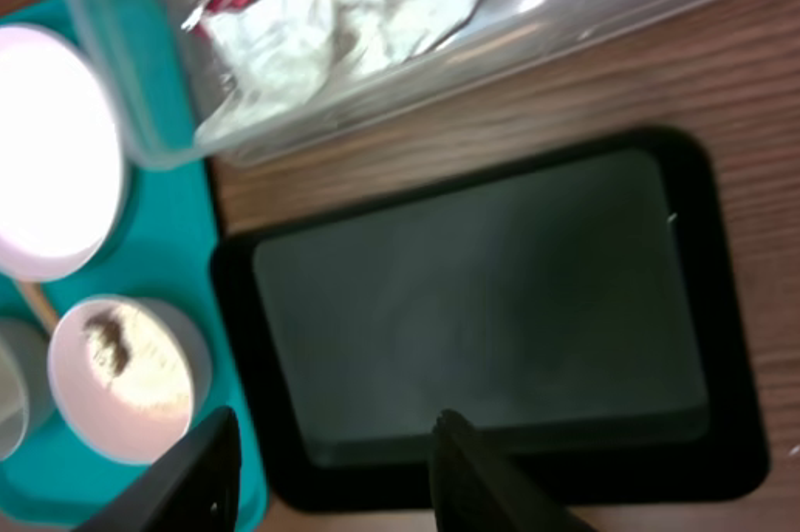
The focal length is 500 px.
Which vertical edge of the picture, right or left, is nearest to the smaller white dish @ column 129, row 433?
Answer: Left.
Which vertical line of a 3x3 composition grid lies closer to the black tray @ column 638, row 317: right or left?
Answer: Right.
